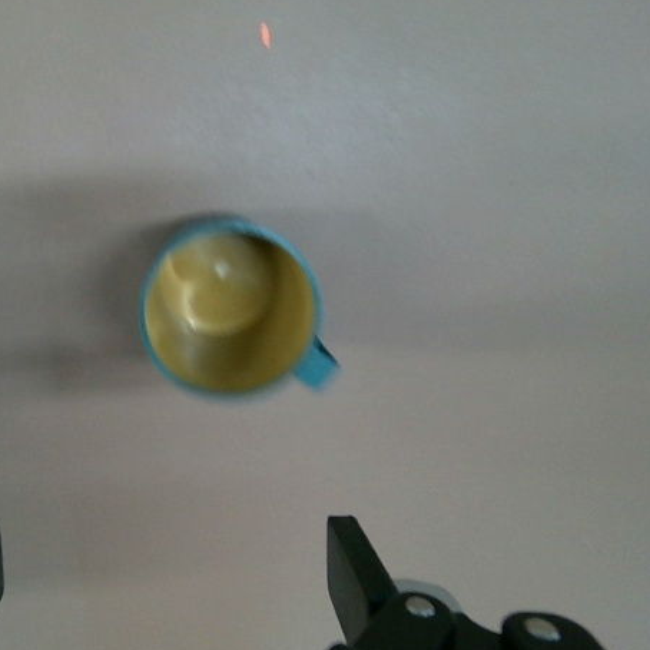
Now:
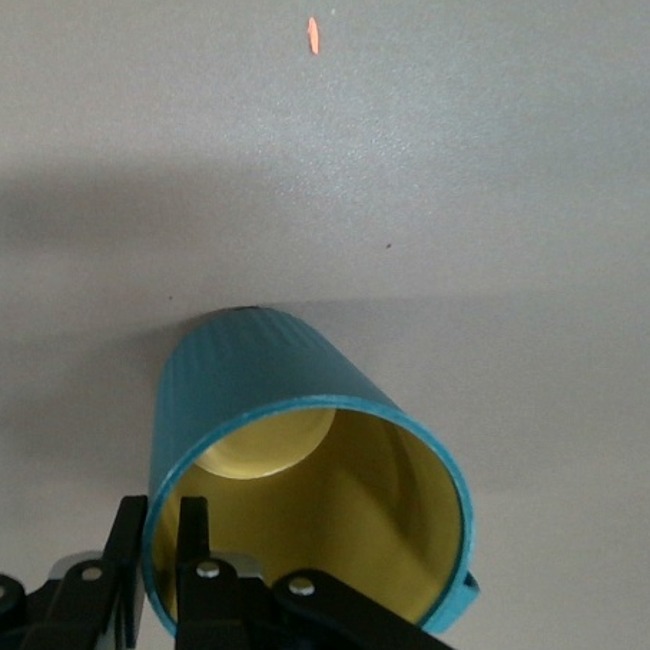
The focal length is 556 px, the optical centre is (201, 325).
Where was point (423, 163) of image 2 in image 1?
[333, 121]
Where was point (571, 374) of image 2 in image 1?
[429, 267]
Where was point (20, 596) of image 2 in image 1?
on the gripper
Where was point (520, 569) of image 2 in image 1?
[397, 403]
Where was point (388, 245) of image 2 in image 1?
[311, 175]
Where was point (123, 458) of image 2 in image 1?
[130, 317]
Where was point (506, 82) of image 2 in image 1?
[386, 71]
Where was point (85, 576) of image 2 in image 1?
on the gripper
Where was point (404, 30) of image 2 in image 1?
[323, 34]
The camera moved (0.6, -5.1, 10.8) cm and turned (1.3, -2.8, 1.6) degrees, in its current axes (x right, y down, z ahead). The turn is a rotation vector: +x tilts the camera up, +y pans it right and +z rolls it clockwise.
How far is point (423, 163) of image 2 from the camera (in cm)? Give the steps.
In image 1: (333, 121)
Lens distortion: small
Corrected for the turn = (333, 121) rotated by (-1.3, 2.8, -1.6) degrees = (355, 129)
Shift in x = 355 - 423 = -68 px
Pixels from centre = 355 - 201 = 154 px
Depth = (focal length * move right - pixels from centre * move ahead) / shift = (556 * 0.6 - 154 * 10.8) / (-68) = (333.6 - 1663.2) / (-68) = -1329.6 / (-68) = 19.6 cm
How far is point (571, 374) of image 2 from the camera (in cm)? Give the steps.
In image 1: (429, 267)
Lens distortion: small
Corrected for the turn = (429, 267) rotated by (-1.3, 2.8, -1.6) degrees = (459, 272)
Shift in x = 459 - 571 = -112 px
Pixels from centre = 459 - 201 = 258 px
Depth = (focal length * move right - pixels from centre * move ahead) / shift = (556 * 0.6 - 258 * 10.8) / (-112) = (333.6 - 2786.4) / (-112) = -2452.8 / (-112) = 21.9 cm
